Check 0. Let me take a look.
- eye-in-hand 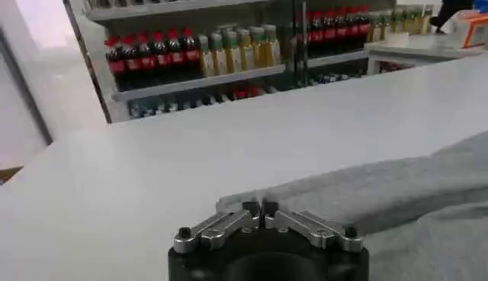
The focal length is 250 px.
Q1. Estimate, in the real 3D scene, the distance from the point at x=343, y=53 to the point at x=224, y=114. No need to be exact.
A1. ~117 cm

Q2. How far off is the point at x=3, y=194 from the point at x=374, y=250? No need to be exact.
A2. ~44 cm

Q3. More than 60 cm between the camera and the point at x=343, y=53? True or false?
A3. true

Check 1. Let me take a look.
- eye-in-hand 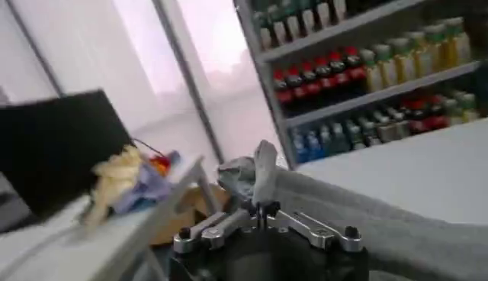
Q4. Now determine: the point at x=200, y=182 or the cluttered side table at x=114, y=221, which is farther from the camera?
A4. the point at x=200, y=182

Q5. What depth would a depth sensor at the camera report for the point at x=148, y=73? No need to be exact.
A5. ~207 cm

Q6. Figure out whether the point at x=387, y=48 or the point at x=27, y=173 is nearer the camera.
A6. the point at x=27, y=173

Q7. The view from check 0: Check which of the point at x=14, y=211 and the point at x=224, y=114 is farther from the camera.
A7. the point at x=224, y=114

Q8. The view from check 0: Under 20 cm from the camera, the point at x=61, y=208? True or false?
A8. false

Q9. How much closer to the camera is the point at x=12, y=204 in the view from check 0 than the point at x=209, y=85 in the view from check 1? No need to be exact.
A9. 171 cm

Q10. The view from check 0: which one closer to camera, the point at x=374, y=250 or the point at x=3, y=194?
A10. the point at x=374, y=250

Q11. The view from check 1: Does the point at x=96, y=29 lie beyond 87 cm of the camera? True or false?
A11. true

